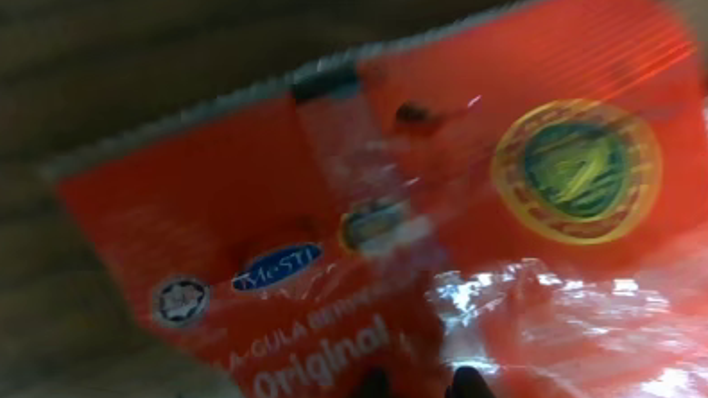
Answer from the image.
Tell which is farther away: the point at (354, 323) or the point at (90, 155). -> point at (90, 155)
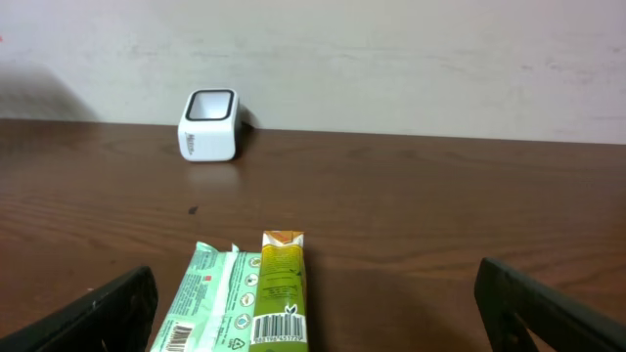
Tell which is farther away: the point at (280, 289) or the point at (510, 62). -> point at (510, 62)
